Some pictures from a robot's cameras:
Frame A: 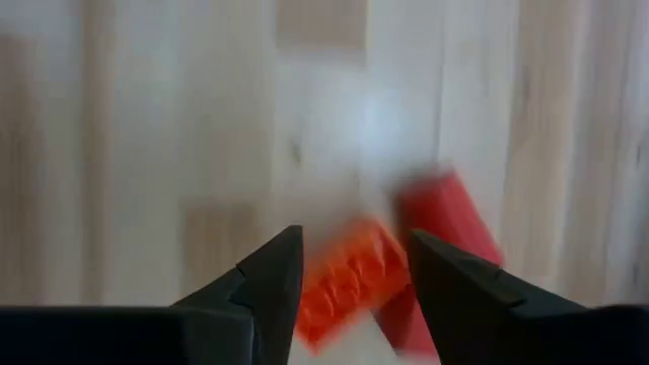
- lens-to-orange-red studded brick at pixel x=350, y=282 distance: 15.8cm
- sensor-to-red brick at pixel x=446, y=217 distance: 16.4cm
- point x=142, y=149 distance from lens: 15.7cm
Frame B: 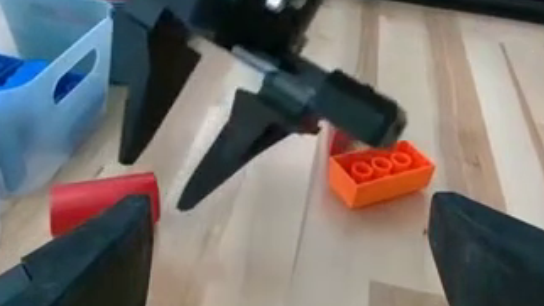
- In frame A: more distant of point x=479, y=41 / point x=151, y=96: point x=479, y=41
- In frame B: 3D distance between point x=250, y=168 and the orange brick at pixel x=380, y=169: 8.9cm
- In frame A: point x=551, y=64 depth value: 19.6cm
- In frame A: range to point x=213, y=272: 16.8cm
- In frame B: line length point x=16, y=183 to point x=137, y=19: 14.2cm
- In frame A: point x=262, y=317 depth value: 6.4cm
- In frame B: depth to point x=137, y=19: 26.0cm
